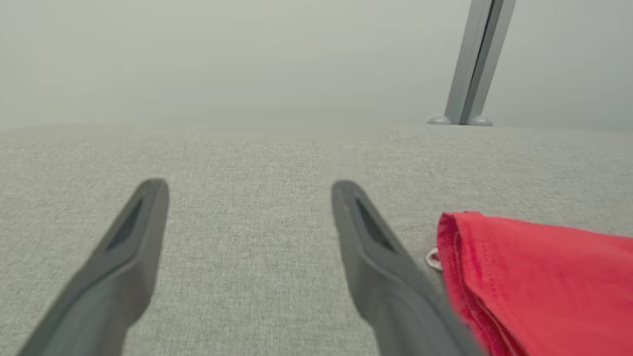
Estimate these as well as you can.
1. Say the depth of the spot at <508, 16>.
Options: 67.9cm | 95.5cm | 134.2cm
67.9cm
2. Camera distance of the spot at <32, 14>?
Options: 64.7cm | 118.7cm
64.7cm
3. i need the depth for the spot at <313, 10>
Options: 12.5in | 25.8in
25.8in
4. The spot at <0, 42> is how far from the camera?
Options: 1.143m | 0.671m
0.671m
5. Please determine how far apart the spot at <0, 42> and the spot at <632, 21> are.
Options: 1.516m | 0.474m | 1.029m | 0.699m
1.029m
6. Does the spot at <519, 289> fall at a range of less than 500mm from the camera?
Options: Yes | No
Yes
